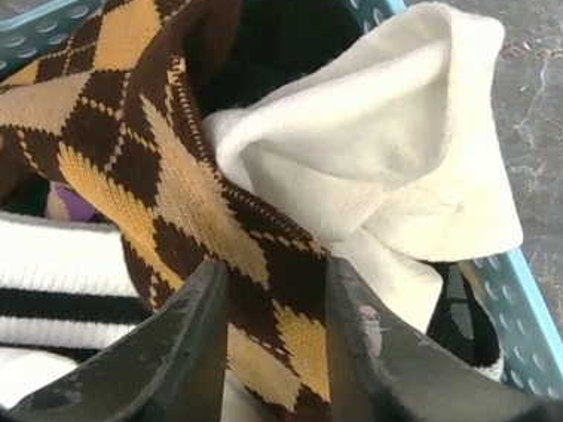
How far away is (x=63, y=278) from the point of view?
203 mm

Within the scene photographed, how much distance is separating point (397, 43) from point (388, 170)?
0.109 ft

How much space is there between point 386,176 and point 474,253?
0.172 ft

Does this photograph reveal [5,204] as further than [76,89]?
Yes

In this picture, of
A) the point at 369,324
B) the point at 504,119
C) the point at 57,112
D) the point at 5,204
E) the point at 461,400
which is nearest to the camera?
the point at 461,400

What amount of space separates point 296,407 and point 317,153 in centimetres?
6.9

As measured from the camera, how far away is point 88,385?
0.260 ft

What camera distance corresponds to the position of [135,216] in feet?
0.568

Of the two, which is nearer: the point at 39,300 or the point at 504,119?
the point at 39,300

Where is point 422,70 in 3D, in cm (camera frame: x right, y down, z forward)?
(3.3, -3.3, 15.1)

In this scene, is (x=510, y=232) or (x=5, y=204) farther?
(x=5, y=204)

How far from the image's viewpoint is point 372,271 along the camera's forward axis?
203 mm

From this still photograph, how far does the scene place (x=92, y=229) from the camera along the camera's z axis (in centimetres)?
20.6

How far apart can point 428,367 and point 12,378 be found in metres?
0.135

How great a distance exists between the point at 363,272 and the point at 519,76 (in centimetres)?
17.8

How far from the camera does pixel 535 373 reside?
0.261 meters

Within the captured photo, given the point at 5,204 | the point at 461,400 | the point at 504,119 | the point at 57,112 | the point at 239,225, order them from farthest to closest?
the point at 504,119 > the point at 5,204 > the point at 57,112 > the point at 239,225 > the point at 461,400

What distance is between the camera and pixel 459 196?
195 mm

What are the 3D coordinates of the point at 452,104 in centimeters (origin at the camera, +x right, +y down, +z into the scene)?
(4.2, -2.6, 15.8)

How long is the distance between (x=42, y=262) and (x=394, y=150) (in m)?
0.117

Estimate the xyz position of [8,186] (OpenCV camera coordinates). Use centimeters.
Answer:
(-10.4, -0.9, 24.4)

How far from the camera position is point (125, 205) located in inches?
6.84

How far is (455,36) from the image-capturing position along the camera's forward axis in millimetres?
147
